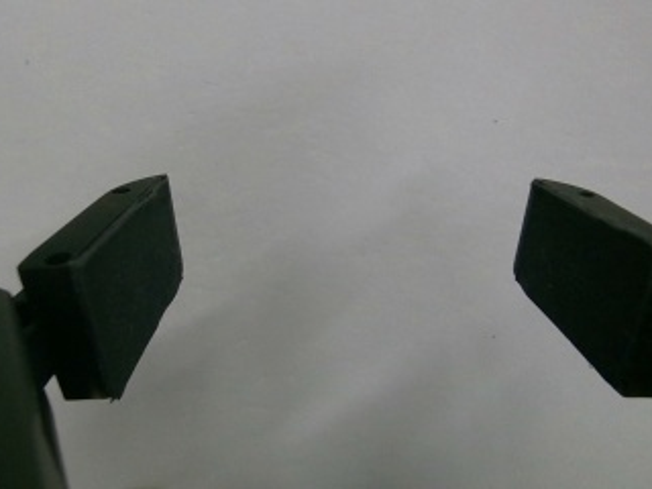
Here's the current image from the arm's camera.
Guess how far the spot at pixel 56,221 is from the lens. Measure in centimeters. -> 13.1
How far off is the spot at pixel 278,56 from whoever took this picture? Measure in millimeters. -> 163
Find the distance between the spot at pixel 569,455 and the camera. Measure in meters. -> 0.122
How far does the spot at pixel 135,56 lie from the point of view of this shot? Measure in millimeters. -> 157
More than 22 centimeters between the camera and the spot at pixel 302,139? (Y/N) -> N
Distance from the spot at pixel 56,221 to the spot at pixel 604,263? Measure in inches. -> 5.6
